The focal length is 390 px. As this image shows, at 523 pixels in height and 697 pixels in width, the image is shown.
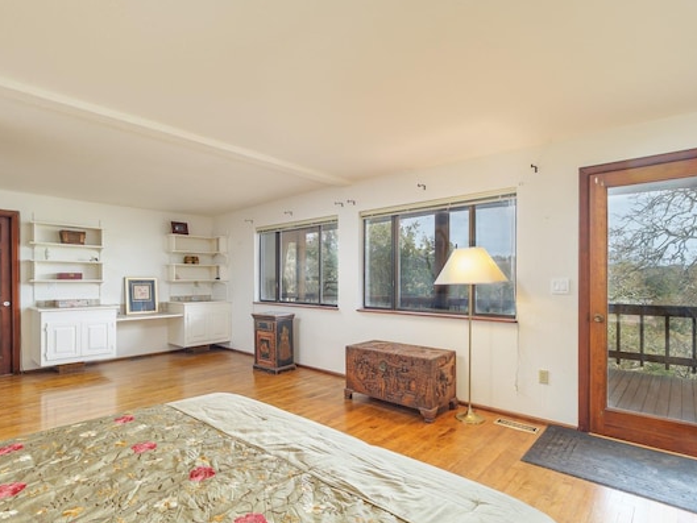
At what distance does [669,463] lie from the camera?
2650 millimetres

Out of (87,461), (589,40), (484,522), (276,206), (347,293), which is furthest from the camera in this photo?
(276,206)

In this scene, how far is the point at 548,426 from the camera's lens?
3.29 meters

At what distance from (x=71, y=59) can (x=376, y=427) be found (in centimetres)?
316

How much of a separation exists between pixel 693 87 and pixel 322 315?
3961 millimetres

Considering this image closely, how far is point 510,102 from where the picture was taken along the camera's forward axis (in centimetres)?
262

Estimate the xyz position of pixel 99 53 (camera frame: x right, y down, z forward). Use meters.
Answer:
(-1.26, -1.05, 1.95)

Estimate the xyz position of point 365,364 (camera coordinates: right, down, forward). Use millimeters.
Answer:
(156, 989, 3787)

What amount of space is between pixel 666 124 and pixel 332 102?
239cm

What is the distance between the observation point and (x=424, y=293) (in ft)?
13.8

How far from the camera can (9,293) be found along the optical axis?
4.89 metres

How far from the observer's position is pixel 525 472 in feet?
8.26

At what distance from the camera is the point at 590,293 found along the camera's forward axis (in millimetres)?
3182

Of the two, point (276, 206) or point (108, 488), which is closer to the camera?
point (108, 488)

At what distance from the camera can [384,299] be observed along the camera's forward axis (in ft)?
15.0

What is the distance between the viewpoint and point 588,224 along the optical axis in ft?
10.5

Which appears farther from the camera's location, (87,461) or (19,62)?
(19,62)

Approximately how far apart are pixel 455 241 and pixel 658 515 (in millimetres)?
2486

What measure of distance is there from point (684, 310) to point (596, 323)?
533mm

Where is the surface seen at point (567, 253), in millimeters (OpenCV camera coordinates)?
(1775, -62, 3308)

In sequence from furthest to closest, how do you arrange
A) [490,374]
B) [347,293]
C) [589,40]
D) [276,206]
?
[276,206] > [347,293] > [490,374] > [589,40]

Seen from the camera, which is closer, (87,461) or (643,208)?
(87,461)

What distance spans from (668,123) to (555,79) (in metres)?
1.23
